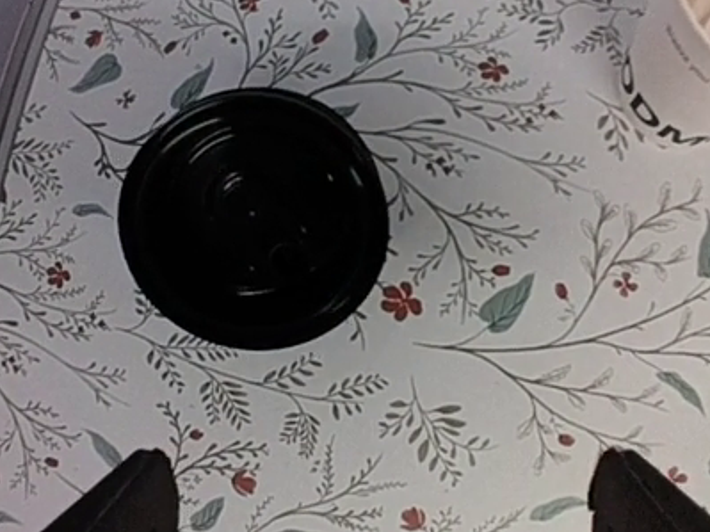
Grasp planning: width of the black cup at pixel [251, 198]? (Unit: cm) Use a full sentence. From the image, the width of the black cup at pixel [251, 198] is estimated at 8.9 cm.
